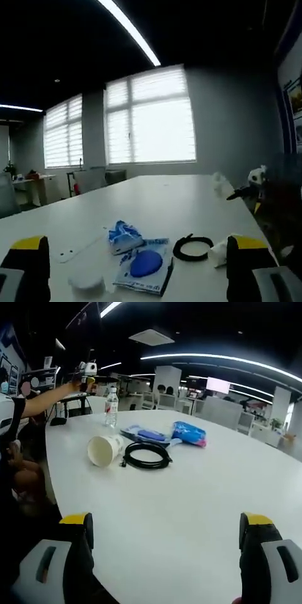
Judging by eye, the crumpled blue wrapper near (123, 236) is 387 millimeters from the camera.
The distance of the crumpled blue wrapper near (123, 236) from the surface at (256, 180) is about 526 millimeters.
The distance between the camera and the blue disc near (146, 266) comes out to 295 millimeters.
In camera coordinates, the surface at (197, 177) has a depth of 1686 millimeters.
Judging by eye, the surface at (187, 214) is 658 millimeters from the camera.
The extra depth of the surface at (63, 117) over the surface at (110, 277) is 3352 millimeters.
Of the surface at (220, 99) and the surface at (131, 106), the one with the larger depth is the surface at (131, 106).
